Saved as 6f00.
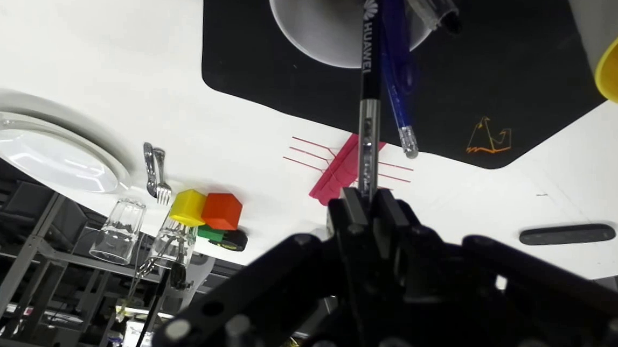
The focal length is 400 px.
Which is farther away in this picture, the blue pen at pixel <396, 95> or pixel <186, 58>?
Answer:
Pixel <186, 58> is deeper.
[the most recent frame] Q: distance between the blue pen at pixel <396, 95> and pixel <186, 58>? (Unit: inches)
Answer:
About 10.7 inches apart.
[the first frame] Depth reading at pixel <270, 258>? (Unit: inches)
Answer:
Close to 4.3 inches.
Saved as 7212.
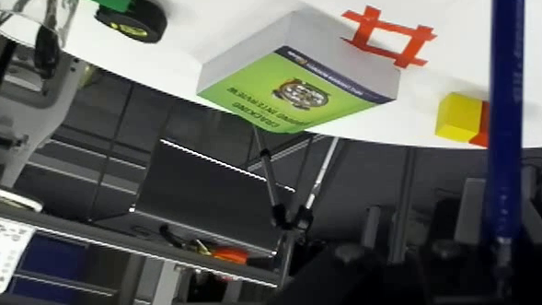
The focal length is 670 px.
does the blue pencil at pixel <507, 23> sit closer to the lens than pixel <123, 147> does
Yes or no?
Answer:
yes
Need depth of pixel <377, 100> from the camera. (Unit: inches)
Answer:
About 33.6 inches from the camera.
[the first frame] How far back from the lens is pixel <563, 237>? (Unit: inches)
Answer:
About 23.3 inches.
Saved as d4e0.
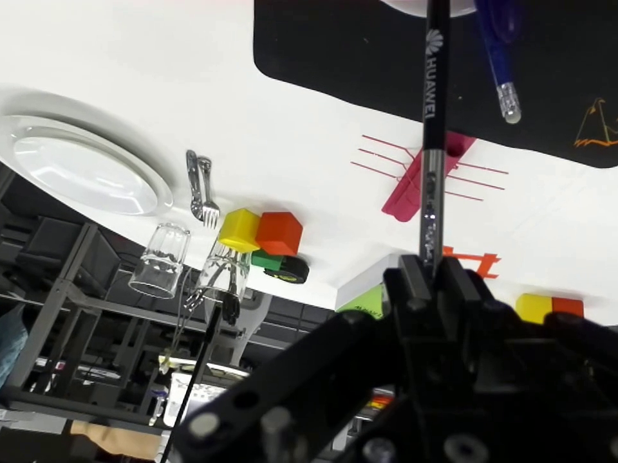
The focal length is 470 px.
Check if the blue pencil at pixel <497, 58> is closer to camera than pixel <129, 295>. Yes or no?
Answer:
yes
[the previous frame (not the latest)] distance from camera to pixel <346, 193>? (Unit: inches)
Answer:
Somewhere near 153.4 inches.
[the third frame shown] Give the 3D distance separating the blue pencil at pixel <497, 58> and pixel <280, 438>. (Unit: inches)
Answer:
About 7.4 inches apart.
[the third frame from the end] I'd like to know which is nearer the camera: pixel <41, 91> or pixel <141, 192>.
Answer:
Should be pixel <41, 91>.
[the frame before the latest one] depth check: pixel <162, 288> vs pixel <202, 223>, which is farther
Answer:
Pixel <162, 288> lies farther out.
